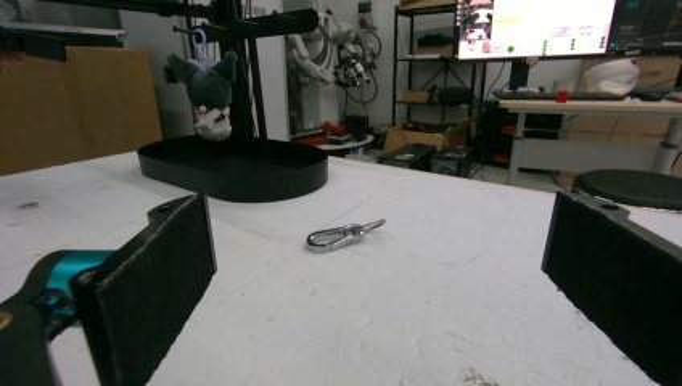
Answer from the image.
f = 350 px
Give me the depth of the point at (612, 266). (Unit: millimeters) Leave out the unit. 67
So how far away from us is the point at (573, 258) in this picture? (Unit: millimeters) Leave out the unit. 76
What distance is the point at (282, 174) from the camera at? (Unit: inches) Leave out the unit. 14.4
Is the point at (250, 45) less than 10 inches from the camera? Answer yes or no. No
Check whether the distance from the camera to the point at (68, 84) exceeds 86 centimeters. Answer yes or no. Yes
